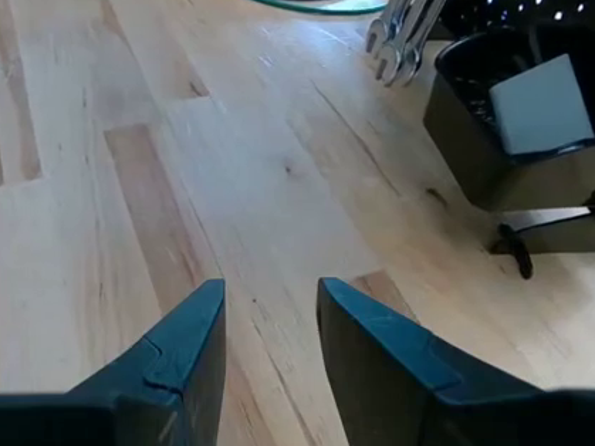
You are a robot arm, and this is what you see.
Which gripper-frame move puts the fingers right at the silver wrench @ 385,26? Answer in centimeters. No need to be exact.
10 centimetres right, 7 centimetres up, 25 centimetres forward

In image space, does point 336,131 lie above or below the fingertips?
above

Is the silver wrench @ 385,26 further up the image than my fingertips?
yes

